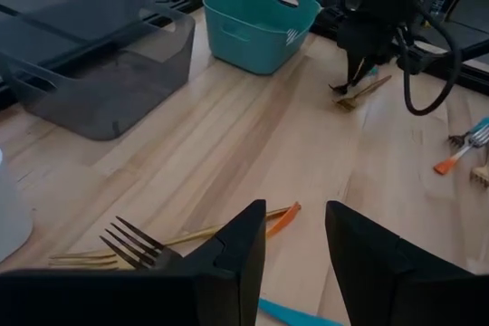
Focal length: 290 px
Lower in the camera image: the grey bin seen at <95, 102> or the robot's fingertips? The robot's fingertips
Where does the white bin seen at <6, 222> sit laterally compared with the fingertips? 19.8 centimetres left
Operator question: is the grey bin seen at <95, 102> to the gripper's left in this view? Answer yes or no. Yes
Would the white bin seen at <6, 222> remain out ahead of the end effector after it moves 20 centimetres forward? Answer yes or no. No
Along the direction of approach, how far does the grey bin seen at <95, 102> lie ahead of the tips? About 18.5 centimetres
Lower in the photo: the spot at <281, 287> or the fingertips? The spot at <281, 287>
